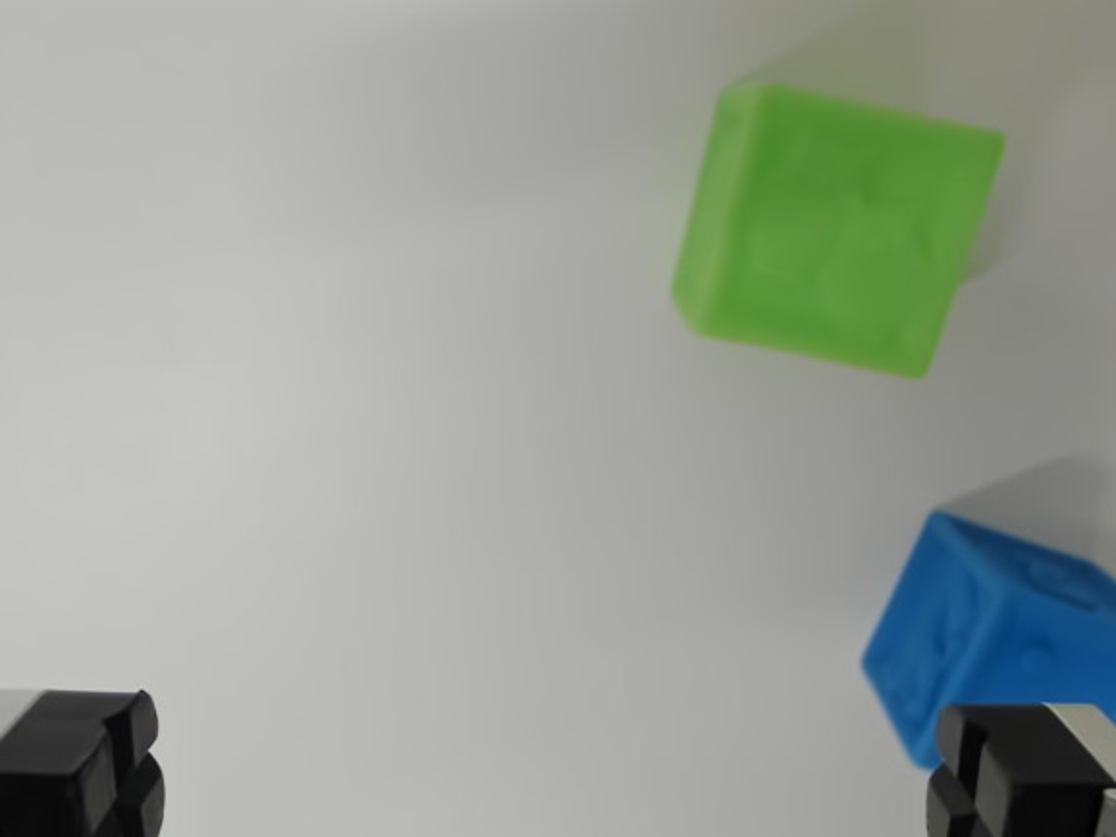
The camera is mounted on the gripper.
Question: I'm curious how wide the green cube at (841, 207) is. (Unit: centimeters) Number only.
Answer: 7

Question: how far between the green cube at (841, 207) and the blue cube at (999, 618)
(Unit: centimeters) Number only.
Answer: 11

Question: What distance is the green cube at (841, 207) from the camera at, in centimeters? Number only.
Answer: 21

